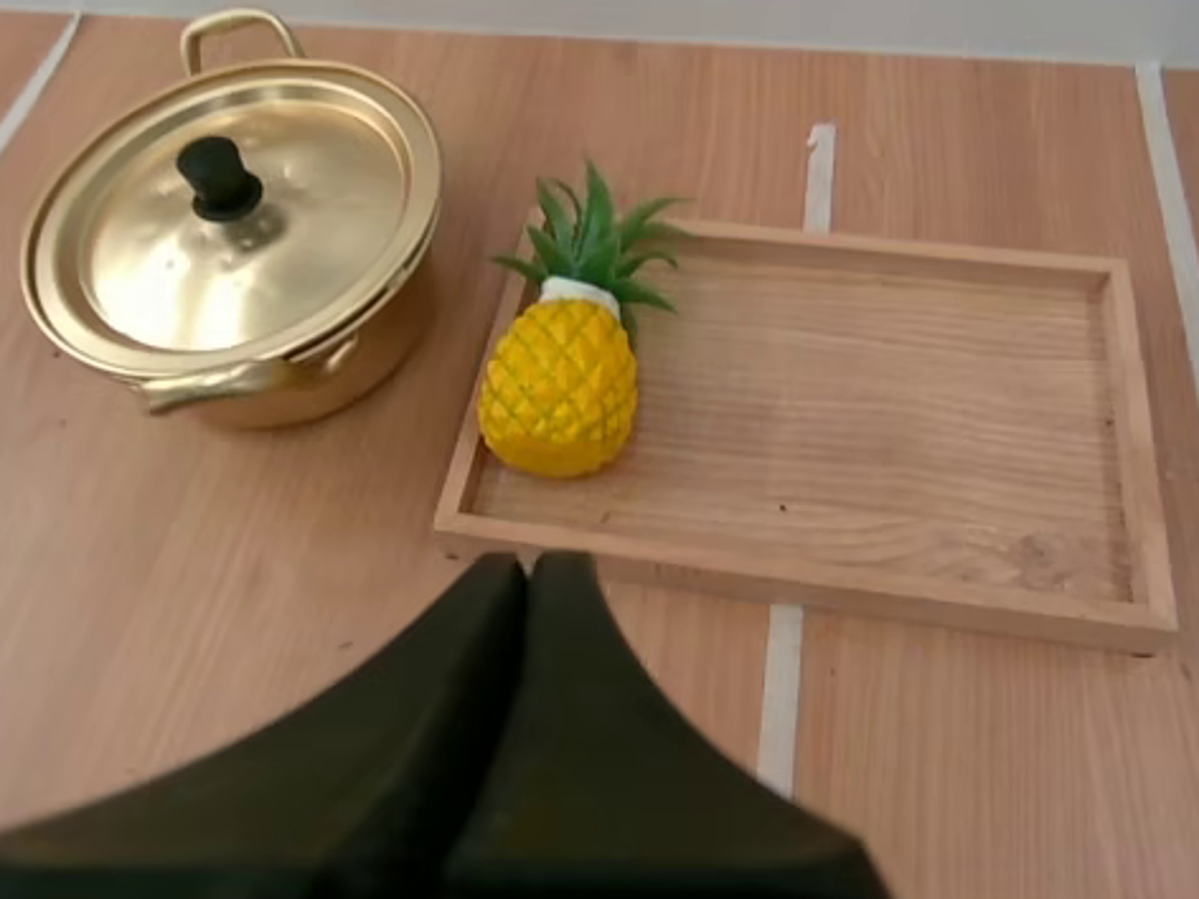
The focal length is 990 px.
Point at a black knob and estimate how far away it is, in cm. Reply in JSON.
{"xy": [214, 173], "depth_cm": 37.4}
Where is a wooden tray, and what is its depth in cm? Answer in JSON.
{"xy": [918, 425], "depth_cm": 39.2}
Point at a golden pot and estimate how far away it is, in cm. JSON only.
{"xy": [237, 250], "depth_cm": 38.0}
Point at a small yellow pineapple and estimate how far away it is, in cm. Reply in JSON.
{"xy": [565, 377], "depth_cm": 34.8}
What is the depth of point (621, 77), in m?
0.53
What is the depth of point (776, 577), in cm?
34.5
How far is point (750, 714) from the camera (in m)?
0.34
